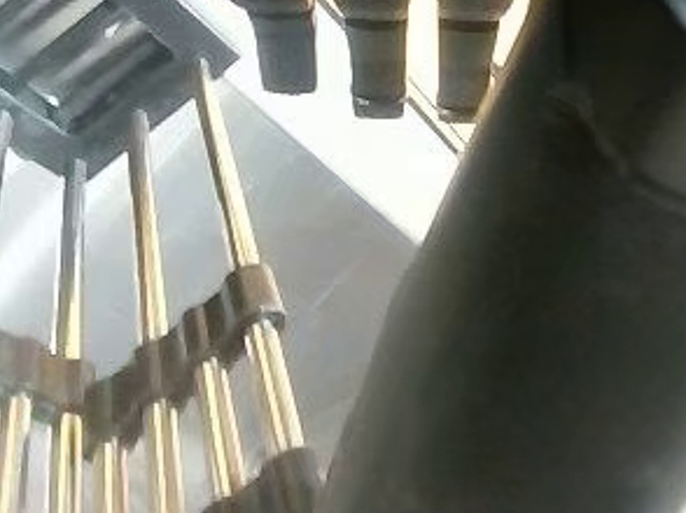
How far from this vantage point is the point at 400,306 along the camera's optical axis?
0.260ft

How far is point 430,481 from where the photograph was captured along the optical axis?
78 millimetres

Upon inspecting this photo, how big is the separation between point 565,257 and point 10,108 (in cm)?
28.2

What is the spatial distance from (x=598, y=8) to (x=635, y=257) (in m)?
0.021

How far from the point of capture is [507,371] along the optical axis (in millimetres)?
67

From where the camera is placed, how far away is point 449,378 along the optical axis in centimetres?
7.1

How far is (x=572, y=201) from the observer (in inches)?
2.23

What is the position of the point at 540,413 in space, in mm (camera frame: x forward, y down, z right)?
(68, 15, 19)

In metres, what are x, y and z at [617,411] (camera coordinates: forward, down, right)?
(0.065, 0.015, 0.025)

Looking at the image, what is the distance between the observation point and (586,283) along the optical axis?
0.194 ft

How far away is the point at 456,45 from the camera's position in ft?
0.474

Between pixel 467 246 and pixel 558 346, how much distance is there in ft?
0.040

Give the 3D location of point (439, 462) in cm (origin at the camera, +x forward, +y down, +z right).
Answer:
(7.6, 2.1, 1.0)

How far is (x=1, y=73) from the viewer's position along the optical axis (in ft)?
0.963

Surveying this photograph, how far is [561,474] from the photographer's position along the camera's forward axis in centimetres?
7.1
